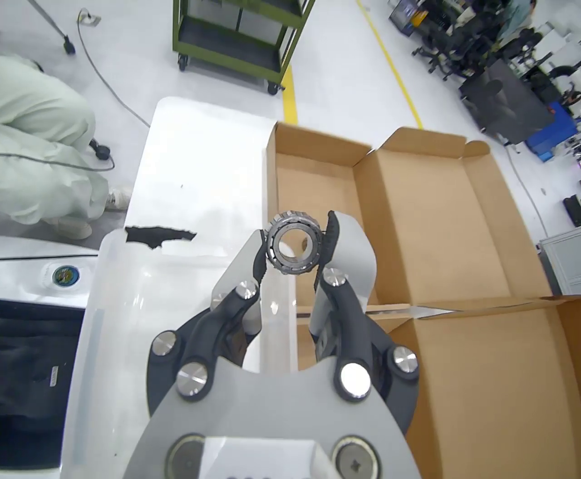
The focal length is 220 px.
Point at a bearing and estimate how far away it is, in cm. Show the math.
Location: (294, 268)
Edge pixels: (289, 274), (296, 211)
Size in the image = √((296 - 289)² + (274 - 211)²) = 63 px
True size ≈ 3.7 cm
Distance from the camera = focal length × true size / size in the image = 220 × 3.7 / 63 = 12.9 cm
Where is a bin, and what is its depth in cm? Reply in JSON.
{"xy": [118, 290], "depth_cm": 27.1}
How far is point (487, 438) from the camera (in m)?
0.235
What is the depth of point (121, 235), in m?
0.213
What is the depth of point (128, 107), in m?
1.005
